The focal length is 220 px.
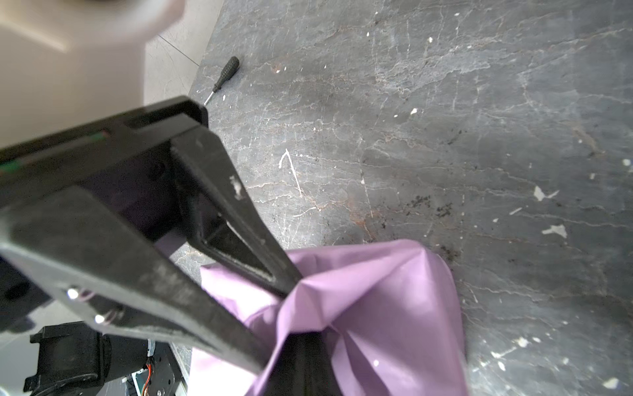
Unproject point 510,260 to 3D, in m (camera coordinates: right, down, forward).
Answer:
(0.147, 0.041, 0.157)

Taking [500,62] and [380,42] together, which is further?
[380,42]

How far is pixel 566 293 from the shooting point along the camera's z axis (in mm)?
140

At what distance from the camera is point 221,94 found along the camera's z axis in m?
0.418

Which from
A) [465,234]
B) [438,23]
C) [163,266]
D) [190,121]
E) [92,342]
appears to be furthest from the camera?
[92,342]

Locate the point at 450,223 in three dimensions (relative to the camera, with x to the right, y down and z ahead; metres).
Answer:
(0.120, 0.019, 0.181)

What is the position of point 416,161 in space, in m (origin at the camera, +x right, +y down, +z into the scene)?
(0.104, -0.032, 0.204)

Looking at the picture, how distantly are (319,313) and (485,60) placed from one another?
23.7cm

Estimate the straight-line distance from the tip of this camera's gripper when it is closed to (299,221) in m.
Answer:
0.172

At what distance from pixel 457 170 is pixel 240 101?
332 mm

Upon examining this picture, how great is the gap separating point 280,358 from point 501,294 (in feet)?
0.560

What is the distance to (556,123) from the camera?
6.18 inches

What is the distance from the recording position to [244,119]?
1.190 ft

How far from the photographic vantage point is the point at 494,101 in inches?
7.06

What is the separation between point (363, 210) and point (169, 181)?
173 mm

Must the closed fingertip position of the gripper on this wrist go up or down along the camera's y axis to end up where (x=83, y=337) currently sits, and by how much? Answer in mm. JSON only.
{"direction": "down", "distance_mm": 132}

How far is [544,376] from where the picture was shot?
5.46 inches

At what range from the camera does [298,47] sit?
1.059 ft

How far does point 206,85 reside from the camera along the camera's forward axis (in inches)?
17.95

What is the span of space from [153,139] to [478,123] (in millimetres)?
228

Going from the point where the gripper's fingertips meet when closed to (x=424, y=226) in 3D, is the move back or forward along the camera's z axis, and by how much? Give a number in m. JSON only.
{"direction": "forward", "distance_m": 0.096}

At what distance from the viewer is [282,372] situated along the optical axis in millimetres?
64

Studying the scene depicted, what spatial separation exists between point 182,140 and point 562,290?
23.4 centimetres

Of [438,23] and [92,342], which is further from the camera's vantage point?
[92,342]

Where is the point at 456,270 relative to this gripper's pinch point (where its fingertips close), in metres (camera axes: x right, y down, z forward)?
(0.120, 0.002, 0.078)

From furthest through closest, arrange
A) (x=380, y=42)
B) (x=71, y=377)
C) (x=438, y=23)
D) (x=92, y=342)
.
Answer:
(x=92, y=342)
(x=71, y=377)
(x=380, y=42)
(x=438, y=23)
